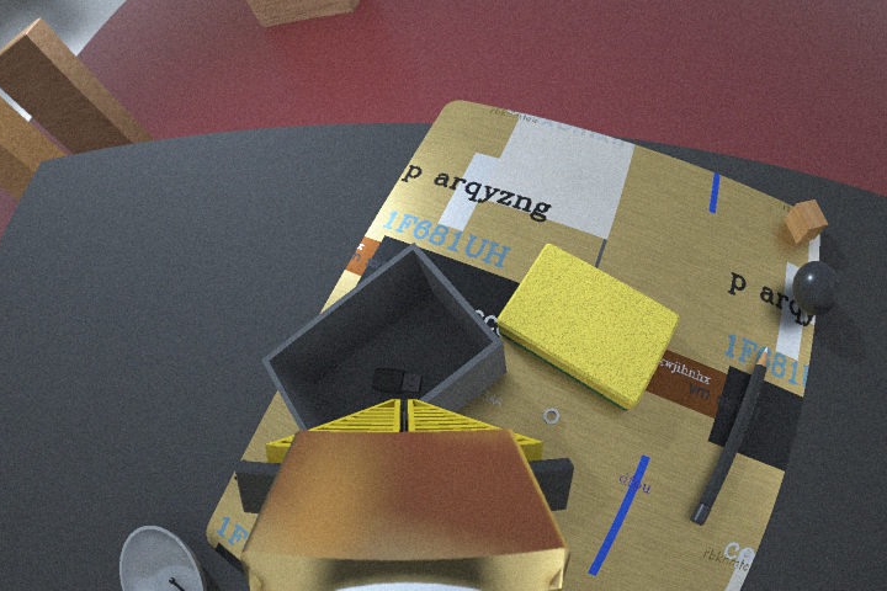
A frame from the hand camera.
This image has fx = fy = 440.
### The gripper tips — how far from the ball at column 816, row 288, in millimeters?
approx. 290 mm

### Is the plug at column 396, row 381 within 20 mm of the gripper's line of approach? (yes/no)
no

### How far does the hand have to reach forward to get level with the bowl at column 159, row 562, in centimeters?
approx. 8.6 cm

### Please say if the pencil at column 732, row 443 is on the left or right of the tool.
right

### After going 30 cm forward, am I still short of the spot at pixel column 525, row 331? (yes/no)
no

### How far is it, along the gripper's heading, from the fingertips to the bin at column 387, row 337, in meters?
approx. 0.150 m

